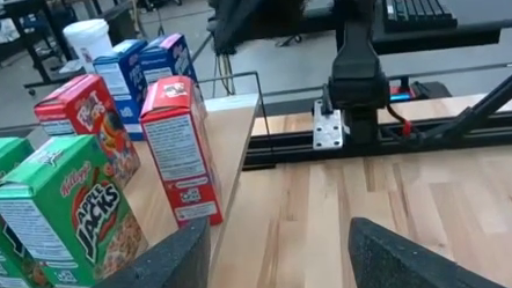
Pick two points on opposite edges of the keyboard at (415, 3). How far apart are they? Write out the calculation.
Real size ≈ 14.1 cm
Edges: (384, 6), (441, 2)
Apparent size = √((441 − 384)² + (6 − 2)²) = 57 px
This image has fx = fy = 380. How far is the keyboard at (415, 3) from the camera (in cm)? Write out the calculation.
Distance from the camera = focal length × real size ÷ apparent size = 380 × 14.1 ÷ 57 = 94.0 cm
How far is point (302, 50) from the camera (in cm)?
368.5
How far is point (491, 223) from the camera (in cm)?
46.9
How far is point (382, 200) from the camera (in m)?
0.544
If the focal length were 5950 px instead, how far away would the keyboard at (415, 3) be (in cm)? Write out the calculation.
Distance from the camera = focal length × real size ÷ apparent size = 5950 × 14.1 ÷ 57 = 1471.8 cm
